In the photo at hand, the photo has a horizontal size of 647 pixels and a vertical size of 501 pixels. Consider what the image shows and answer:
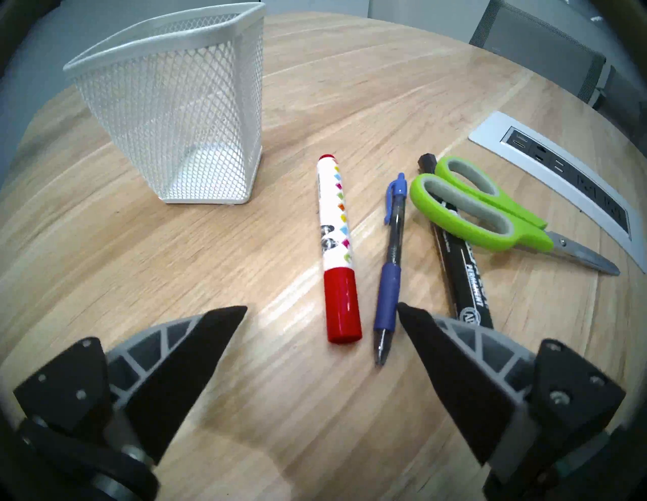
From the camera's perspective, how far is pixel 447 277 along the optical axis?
138 millimetres

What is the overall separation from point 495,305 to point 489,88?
1.296ft

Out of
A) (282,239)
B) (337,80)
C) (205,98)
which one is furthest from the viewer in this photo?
(337,80)

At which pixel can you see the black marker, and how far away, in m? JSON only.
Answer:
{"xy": [463, 270], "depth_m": 0.131}

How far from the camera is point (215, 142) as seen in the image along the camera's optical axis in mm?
128

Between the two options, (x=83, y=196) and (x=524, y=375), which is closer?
(x=524, y=375)

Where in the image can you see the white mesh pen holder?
(174, 105)

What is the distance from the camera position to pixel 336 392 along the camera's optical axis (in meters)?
0.109

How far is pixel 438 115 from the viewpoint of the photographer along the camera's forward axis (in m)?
0.266

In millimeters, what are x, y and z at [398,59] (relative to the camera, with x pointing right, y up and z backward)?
(135, 321, -387)

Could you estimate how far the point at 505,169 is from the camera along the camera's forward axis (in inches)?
8.40

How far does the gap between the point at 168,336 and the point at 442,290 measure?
0.453 ft

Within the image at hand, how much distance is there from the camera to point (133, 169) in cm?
20.0

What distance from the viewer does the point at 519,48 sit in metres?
0.596

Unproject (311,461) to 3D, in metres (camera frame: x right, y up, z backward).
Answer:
(-0.004, -0.093, -0.092)

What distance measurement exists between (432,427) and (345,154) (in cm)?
20.3

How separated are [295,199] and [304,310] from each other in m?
0.085

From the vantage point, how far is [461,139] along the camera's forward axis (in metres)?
0.239

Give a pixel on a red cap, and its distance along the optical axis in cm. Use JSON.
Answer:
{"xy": [343, 306], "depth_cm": 11.8}

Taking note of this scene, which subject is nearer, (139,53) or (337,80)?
(139,53)

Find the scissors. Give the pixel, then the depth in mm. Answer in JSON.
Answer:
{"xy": [490, 214], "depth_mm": 145}
